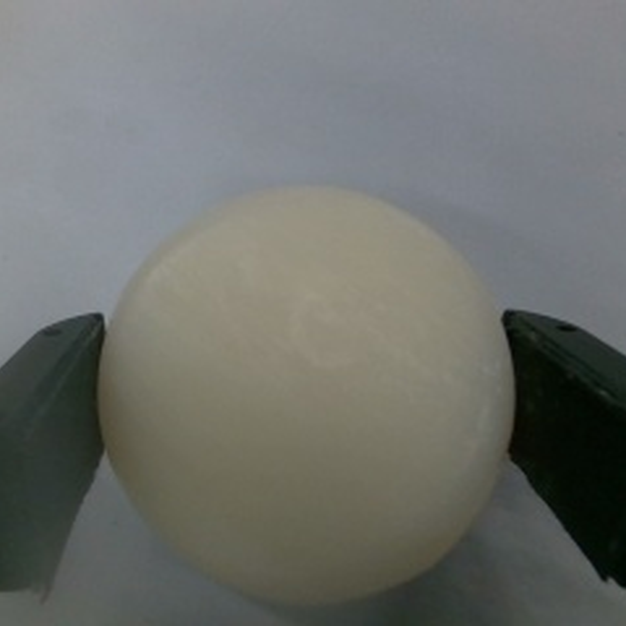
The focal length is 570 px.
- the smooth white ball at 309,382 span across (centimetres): 6
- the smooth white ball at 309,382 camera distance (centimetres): 7
